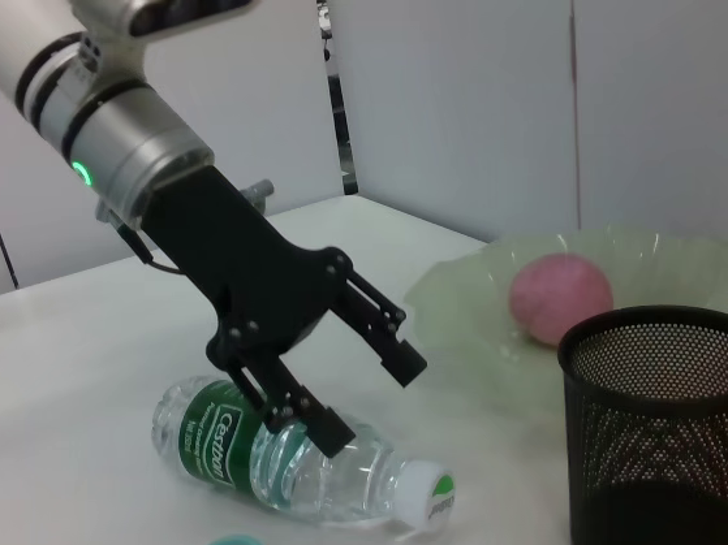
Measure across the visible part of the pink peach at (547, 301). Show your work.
Real size ~ 6.3 cm
Edge pixels: (517, 322), (598, 267)
Apparent size = sqrt((598 - 517)**2 + (322 - 267)**2) = 98 px
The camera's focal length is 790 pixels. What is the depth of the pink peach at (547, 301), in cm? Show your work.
Depth = focal length * real size / apparent size = 790 * 6.3 / 98 = 50.8 cm
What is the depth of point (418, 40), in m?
0.77
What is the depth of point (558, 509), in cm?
40.5
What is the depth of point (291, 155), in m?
0.95
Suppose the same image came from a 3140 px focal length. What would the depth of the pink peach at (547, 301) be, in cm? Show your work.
Depth = focal length * real size / apparent size = 3140 * 6.3 / 98 = 201.9 cm
